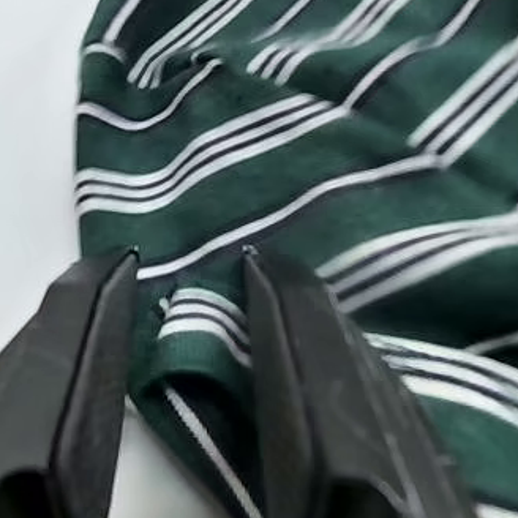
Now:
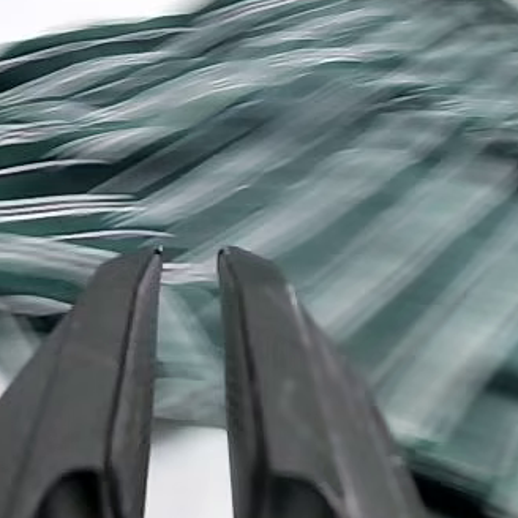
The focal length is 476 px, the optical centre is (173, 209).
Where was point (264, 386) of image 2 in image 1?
on the gripper
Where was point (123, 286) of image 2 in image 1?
on the gripper
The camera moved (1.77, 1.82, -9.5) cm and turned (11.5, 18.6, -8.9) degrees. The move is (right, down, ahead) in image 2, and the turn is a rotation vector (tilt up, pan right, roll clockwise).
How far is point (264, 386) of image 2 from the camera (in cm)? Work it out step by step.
Match in image 1: it moves with the camera, so can't triangulate
Depth ~ 6.0 cm
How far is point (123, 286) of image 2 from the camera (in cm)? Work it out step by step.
Match in image 1: it moves with the camera, so can't triangulate
Depth ~ 7.7 cm
